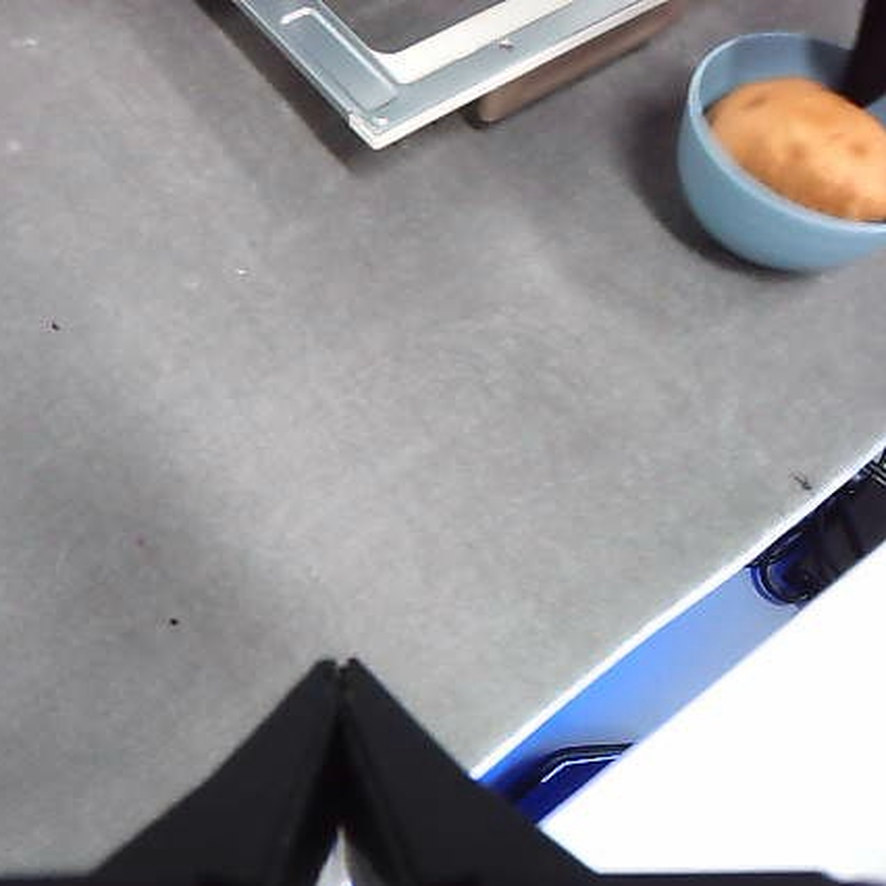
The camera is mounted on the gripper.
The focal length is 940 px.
Shift the hand to face the blue bowl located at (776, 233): how much over and up or down in millimetres? Right 187 mm / up 36 mm.
Quick one: fingertip distance to the potato in millimetres? Approx. 393 mm.
if the hand moves 600 mm straight ahead, does it still fall short of the blue bowl
Return a boolean. False
